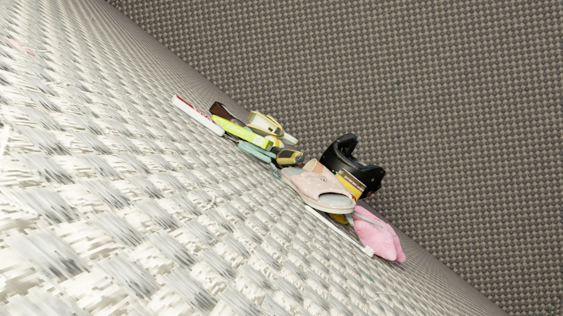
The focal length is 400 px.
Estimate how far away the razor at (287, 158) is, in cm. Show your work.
Opposite edges: (270, 151), (304, 157)
Actual size parallel to the image plane ≈ 8.9 cm
Apparent size = √((304 − 270)² + (157 − 151)²) = 35 px
Distance from the camera = focal length × actual size / apparent size = 400 × 8.9 / 35 = 101.7 cm
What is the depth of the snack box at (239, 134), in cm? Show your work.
Opposite edges: (211, 118), (271, 147)
Actual size parallel to the image plane ≈ 16.9 cm
Apparent size = √((271 − 211)² + (147 − 118)²) = 67 px
Distance from the camera = focal length × actual size / apparent size = 400 × 16.9 / 67 = 100.9 cm
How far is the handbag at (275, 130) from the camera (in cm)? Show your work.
Opposite edges: (246, 124), (298, 143)
Actual size parallel to the image plane ≈ 17.5 cm
Apparent size = √((298 − 246)² + (143 − 124)²) = 55 px
Distance from the camera = focal length × actual size / apparent size = 400 × 17.5 / 55 = 127.3 cm
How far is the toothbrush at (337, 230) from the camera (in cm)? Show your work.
Opposite edges: (305, 208), (373, 254)
Actual size parallel to the image plane ≈ 17.5 cm
Apparent size = √((373 − 305)² + (254 − 208)²) = 82 px
Distance from the camera = focal length × actual size / apparent size = 400 × 17.5 / 82 = 85.4 cm
